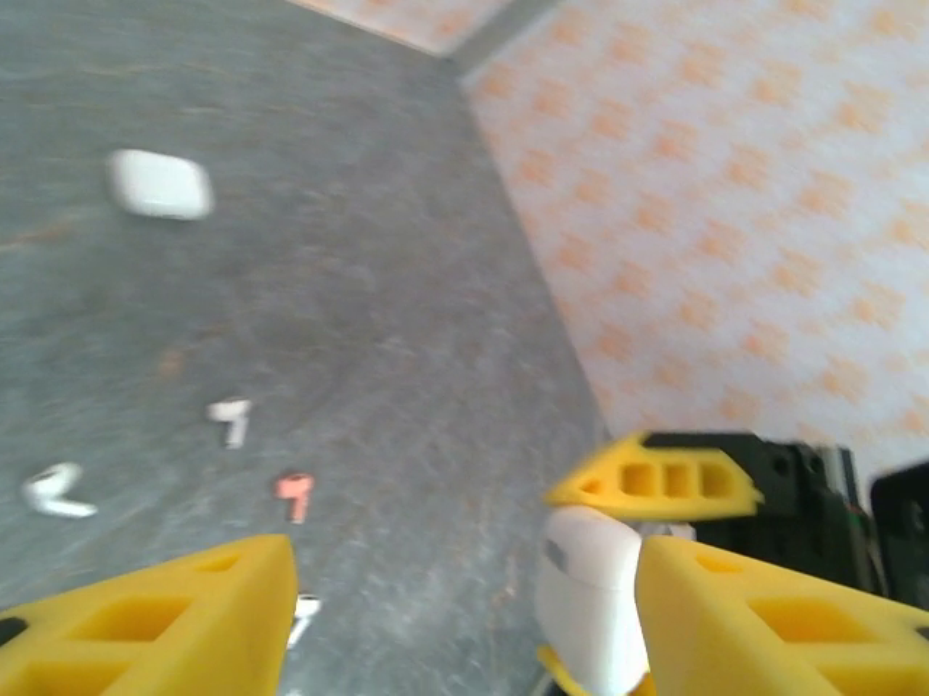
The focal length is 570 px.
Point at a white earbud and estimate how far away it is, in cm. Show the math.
Location: (44, 492)
Opposite edges: (47, 469), (65, 516)
Span in pixels = √((65 - 47)² + (516 - 469)²) = 50 px
Actual span ≈ 2.6 cm
Distance = focal length × actual span / span in pixels = 570 × 2.6 / 50 = 29.6 cm
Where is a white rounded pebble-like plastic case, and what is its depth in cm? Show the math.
Location: (156, 184)
Opposite edges: (157, 217), (164, 155)
Span in pixels = √((164 - 157)² + (217 - 155)²) = 62 px
Actual span ≈ 4.3 cm
Distance = focal length × actual span / span in pixels = 570 × 4.3 / 62 = 39.5 cm
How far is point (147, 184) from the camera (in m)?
0.367
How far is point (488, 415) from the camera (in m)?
0.599
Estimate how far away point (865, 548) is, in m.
0.177
